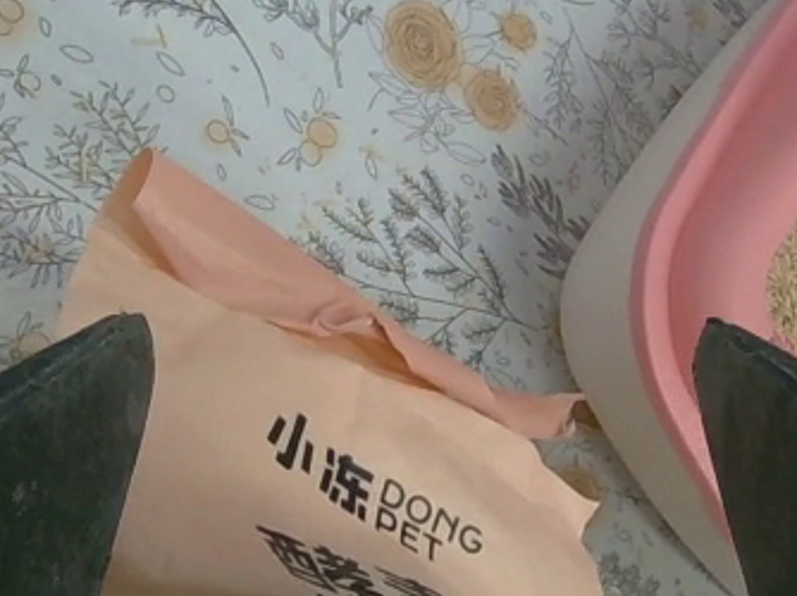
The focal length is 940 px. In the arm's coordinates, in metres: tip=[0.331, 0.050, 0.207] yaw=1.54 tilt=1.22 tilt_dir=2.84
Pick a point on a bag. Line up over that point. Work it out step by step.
Bag: at (351, 585)
Going straight down, the gripper lands at: (261, 371)
Error right in the image ≈ 0.012 m
Error up in the image ≈ -0.041 m
Image right, in the arm's axes = (cos(yaw), sin(yaw)) = (cos(1.54), sin(1.54)) = (0.031, 1.000)
Image up, in the arm's axes = (-sin(yaw), cos(yaw)) = (-1.000, 0.031)
Move = error right × image right + error up × image up = 0.012 × (0.031, 1.000) + (-0.041) × (-1.000, 0.031) = (0.041, 0.011) m
New position = tip + move = (0.331, 0.050) + (0.041, 0.011) = (0.372, 0.061) m
Length of the move = √(0.041² + 0.011²) = 0.042 m
Lined up to begin with (within 0.02 m)? 0.042 ≥ 0.02, so no
